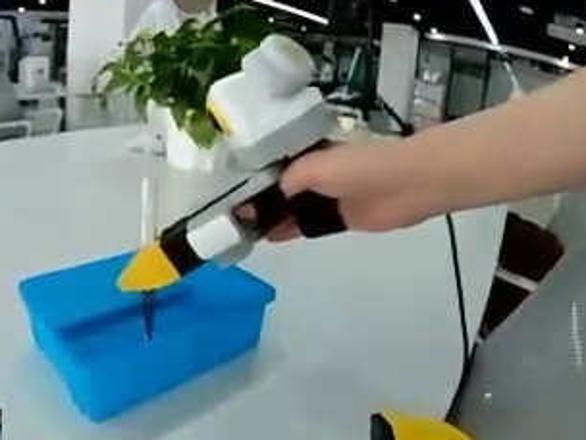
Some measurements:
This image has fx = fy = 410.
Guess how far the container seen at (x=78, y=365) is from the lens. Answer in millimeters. In this image, the depth of the container seen at (x=78, y=365) is roughly 195 mm.
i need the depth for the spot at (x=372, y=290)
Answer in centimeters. From the viewpoint of this photo, the spot at (x=372, y=290) is 45.4 cm away.
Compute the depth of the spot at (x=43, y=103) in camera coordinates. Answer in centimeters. Looking through the camera, the spot at (x=43, y=103) is about 275.1 cm away.
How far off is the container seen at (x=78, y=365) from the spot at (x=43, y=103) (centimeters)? distance from the spot at (x=43, y=103) to the container seen at (x=78, y=365) is roughly 333.6 cm
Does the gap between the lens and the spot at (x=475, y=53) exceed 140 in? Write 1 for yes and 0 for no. 1
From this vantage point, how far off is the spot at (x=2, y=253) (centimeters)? Measured from the camera, the spot at (x=2, y=253) is 38.3 cm away.
